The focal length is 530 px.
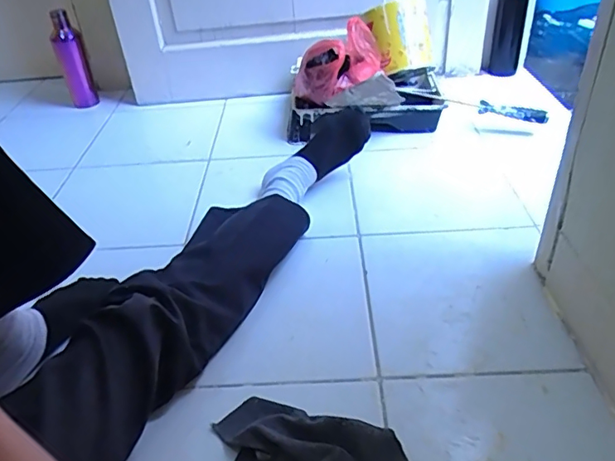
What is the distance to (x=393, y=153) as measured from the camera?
1142 mm

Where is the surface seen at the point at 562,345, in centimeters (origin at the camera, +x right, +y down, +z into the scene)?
(32.9, 14.8, 68.3)

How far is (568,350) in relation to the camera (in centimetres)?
67.6

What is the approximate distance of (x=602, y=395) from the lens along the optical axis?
0.635m

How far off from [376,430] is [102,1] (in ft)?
3.884

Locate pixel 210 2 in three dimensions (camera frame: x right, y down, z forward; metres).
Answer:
(-0.235, -0.550, 1.274)

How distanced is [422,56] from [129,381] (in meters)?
0.938

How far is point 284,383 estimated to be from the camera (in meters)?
0.661

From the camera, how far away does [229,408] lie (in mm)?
639

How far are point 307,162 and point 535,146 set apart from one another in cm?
55.9

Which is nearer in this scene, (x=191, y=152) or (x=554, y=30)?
(x=191, y=152)

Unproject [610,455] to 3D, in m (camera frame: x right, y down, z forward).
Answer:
(0.320, 0.238, 0.559)

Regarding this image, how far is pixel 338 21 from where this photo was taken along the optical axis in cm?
128.2

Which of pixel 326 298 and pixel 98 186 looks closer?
pixel 326 298

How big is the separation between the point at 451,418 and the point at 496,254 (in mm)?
323

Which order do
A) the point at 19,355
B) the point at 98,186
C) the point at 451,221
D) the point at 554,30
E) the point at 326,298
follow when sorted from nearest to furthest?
the point at 19,355 → the point at 326,298 → the point at 451,221 → the point at 98,186 → the point at 554,30

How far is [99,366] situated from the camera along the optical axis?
0.557m

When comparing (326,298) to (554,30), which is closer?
(326,298)

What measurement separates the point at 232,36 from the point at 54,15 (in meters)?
0.434

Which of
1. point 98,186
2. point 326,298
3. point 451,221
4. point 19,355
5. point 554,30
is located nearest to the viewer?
point 19,355

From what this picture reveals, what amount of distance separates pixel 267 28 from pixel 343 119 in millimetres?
478

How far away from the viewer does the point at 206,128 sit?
1.309m

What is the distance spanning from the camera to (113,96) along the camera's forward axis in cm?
143.3
